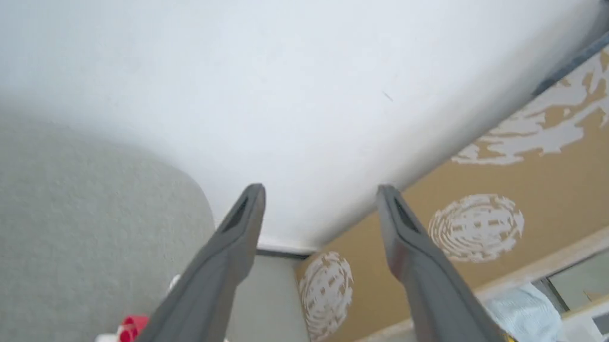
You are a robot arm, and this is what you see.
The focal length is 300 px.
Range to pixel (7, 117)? 30 cm
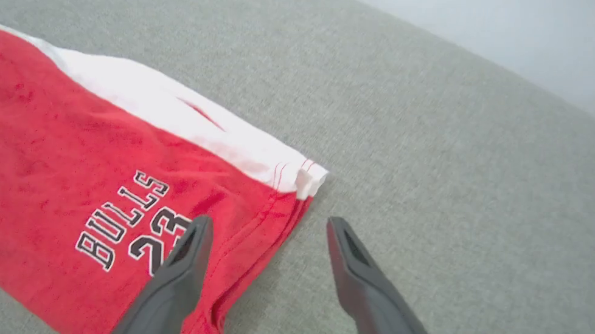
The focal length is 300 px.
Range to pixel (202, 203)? 17 cm
